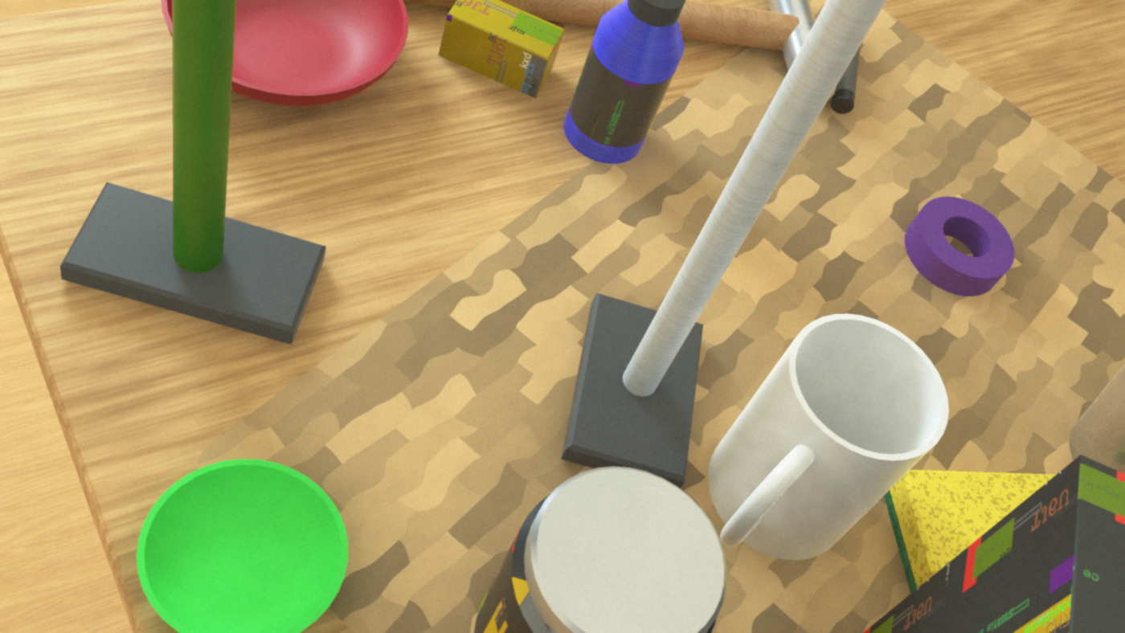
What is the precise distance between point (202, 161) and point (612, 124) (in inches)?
10.25

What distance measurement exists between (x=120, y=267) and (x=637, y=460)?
0.270 meters

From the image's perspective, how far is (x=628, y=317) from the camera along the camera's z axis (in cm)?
65.5

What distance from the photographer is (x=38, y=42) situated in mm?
681

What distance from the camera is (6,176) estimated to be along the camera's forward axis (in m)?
0.625

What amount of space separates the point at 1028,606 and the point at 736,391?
0.245m

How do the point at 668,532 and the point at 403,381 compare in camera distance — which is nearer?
the point at 668,532

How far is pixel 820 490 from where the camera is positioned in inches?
21.87

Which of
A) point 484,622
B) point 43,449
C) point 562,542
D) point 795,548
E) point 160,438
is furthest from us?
point 43,449

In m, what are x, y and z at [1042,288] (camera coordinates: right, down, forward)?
(0.305, -0.018, 0.773)

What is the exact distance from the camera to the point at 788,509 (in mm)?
575

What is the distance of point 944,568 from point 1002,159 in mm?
403

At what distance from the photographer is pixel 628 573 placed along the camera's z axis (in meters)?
0.469

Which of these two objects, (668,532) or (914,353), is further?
(914,353)

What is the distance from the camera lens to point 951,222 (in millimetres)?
767

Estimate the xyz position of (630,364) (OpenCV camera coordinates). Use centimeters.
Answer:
(3.5, 2.4, 62.1)

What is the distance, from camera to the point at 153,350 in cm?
58.9
